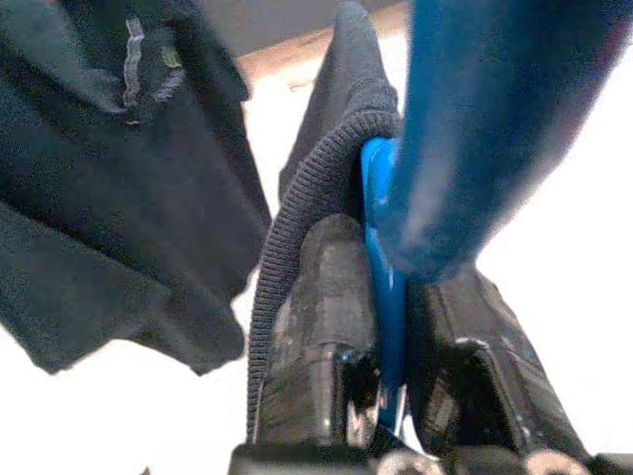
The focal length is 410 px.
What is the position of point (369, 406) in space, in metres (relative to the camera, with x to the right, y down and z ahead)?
(0.008, 0.026, 0.062)

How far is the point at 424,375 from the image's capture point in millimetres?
64

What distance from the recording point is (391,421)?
0.243 ft

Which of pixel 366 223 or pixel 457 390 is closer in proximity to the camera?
pixel 457 390

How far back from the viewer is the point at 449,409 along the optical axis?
6.3 centimetres

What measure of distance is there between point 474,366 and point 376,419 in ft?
0.062

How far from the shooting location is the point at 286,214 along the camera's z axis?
0.316ft

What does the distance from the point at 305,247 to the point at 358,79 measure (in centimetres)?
6.6

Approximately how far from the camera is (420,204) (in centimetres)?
6.9

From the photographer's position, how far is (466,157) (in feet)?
0.202

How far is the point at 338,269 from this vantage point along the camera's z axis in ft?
0.223

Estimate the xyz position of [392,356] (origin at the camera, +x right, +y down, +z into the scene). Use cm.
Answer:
(1.3, 2.1, 7.0)

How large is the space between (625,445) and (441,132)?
2.667ft

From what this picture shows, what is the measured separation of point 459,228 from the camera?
6.7 centimetres

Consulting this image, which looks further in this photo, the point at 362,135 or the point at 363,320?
the point at 362,135

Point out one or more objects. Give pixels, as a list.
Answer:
- blue hanger [388, 258]

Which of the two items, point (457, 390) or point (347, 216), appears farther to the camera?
point (347, 216)
